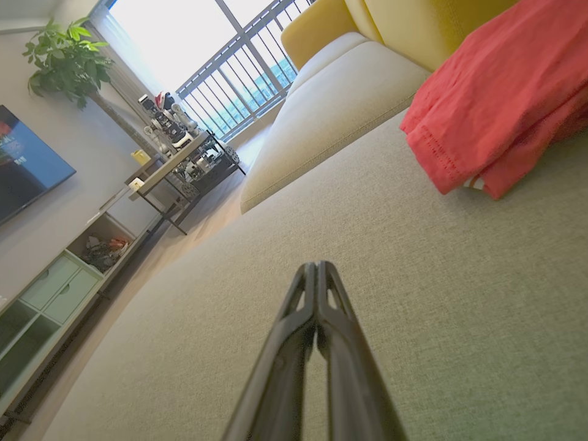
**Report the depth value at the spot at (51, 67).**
Roughly 2.96 meters from the viewpoint.

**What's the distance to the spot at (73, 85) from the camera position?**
Around 3.12 meters.

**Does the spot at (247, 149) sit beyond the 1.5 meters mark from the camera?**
yes

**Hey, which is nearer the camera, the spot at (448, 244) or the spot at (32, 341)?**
The spot at (448, 244), I think.

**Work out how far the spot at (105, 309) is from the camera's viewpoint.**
It's about 2.20 meters away.

